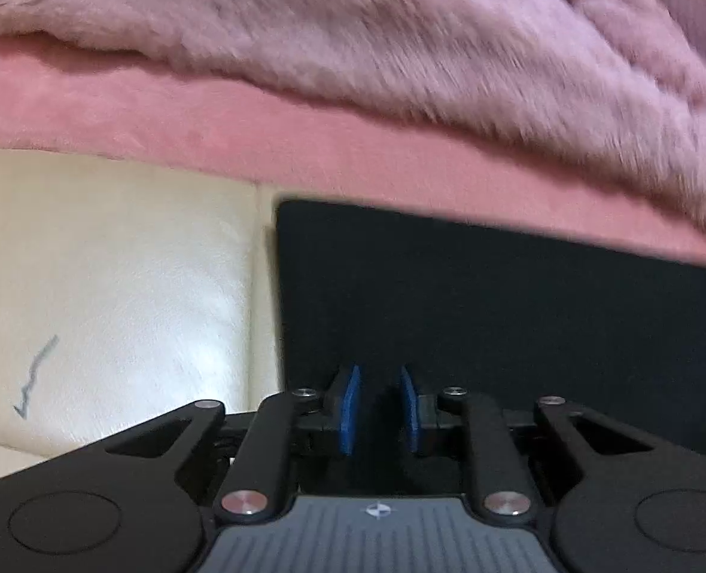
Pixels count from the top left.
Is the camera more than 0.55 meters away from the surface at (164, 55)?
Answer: no
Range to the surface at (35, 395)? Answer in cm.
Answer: around 14.1 centimeters
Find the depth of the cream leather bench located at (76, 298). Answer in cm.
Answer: around 17.0 centimeters
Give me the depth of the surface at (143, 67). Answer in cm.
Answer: around 24.4 centimeters
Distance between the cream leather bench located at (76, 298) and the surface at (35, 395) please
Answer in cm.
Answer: around 4.8 centimeters
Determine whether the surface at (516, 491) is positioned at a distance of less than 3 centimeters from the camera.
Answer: no
